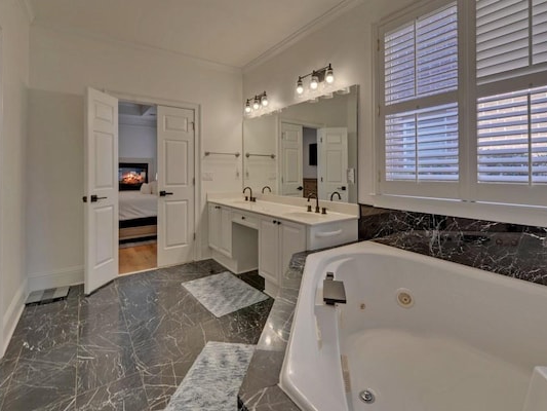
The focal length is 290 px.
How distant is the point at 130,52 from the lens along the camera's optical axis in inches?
131

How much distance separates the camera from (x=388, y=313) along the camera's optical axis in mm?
1819

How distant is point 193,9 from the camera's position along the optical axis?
2658 millimetres

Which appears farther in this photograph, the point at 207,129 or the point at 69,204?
the point at 207,129

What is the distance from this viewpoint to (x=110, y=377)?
66.3 inches

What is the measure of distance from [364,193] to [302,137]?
104cm

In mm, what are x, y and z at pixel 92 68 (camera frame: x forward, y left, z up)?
(3152, 1923, 1465)

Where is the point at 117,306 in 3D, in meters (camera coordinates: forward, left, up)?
(2.59, 1.37, -0.89)

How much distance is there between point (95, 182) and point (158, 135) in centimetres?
97

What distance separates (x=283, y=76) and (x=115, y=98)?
1.87 m

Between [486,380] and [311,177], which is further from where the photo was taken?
[311,177]

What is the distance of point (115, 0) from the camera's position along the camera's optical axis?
2.56 m

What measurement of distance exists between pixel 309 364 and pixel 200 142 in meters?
3.33

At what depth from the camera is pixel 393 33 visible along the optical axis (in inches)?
85.9

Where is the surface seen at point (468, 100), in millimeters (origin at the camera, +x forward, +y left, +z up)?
(1785, -1231, 664)

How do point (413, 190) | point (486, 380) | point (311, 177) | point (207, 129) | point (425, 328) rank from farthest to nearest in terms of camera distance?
point (207, 129) > point (311, 177) > point (413, 190) > point (425, 328) > point (486, 380)

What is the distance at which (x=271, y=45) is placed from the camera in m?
3.37

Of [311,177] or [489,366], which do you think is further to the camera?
[311,177]

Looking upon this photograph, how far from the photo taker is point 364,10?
2385 millimetres

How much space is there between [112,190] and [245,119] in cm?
192

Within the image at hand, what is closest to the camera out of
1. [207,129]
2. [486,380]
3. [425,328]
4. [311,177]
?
[486,380]

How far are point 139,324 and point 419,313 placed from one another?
6.61 feet

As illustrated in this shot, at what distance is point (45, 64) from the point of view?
292 centimetres
